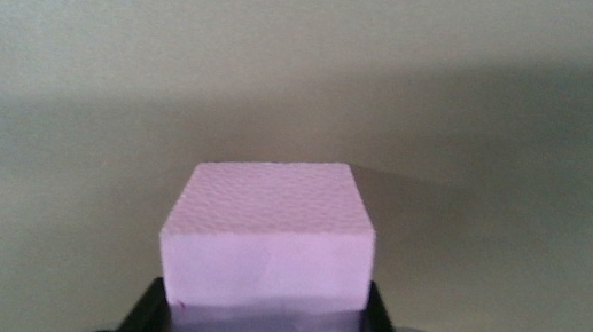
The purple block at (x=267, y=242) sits 2.3 inches from the gripper's fingertips.
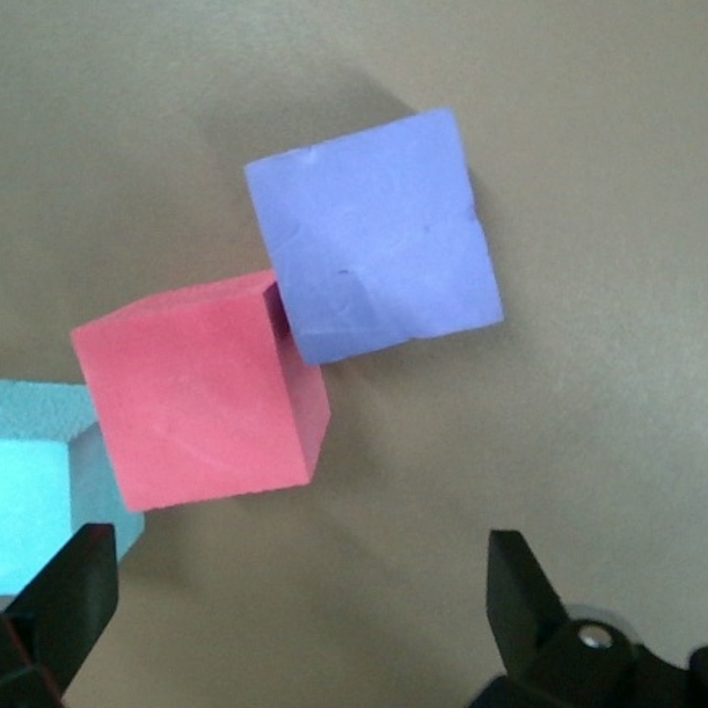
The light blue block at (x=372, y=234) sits 3.5 inches from the gripper's fingertips.
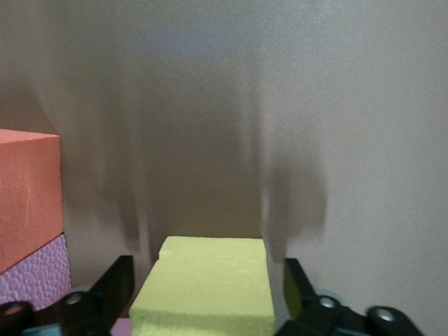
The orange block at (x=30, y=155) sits 4.6 inches from the gripper's fingertips.
